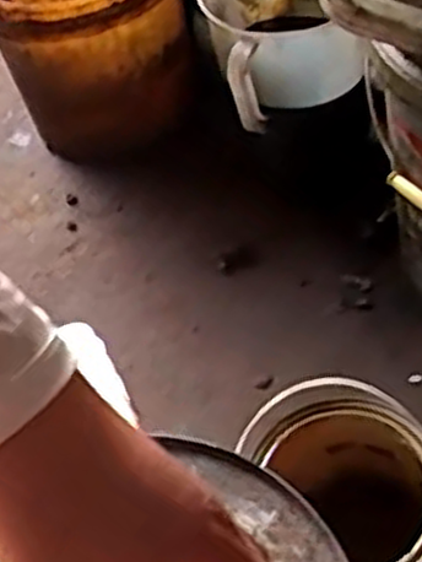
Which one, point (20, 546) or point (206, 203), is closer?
point (20, 546)

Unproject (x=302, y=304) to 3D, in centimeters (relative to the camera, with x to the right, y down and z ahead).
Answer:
(10.3, 2.6, 103.8)

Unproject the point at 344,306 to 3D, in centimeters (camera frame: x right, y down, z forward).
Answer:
(14.8, 2.7, 101.8)

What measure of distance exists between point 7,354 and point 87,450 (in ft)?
0.136

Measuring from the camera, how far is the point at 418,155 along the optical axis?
817 millimetres

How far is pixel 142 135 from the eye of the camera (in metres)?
1.190

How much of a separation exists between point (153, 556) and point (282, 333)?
28.50 inches

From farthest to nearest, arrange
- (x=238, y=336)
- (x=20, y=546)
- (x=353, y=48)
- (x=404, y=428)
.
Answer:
(x=238, y=336), (x=353, y=48), (x=404, y=428), (x=20, y=546)

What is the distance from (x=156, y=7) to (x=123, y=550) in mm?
907

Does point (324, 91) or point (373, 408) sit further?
point (324, 91)

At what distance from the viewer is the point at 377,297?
1001 mm

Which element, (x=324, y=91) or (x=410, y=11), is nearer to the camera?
(x=410, y=11)

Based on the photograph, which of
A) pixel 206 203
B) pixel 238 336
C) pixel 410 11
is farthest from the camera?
pixel 206 203

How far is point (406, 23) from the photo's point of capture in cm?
63.4

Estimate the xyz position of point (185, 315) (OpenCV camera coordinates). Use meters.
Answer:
(-0.027, 0.038, 1.054)

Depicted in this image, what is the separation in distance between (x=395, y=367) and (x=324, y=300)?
118 mm

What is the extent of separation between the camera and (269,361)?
100.4cm

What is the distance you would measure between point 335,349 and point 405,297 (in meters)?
0.093

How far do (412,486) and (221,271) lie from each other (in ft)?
1.186

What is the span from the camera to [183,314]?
1.056 m

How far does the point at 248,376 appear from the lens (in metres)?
0.983

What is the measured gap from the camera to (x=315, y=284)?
3.420 ft

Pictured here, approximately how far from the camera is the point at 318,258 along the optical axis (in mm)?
1051
